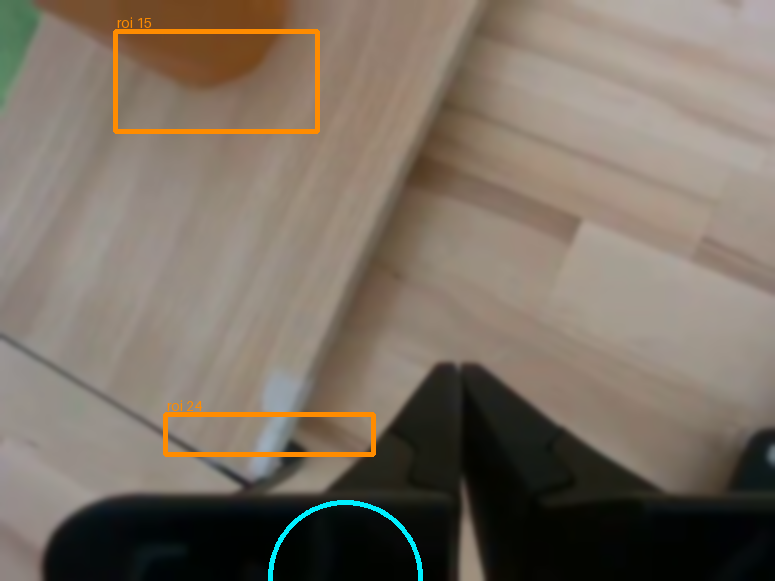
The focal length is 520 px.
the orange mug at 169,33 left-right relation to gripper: Left.
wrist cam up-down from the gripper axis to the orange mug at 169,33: 7.8 cm up.
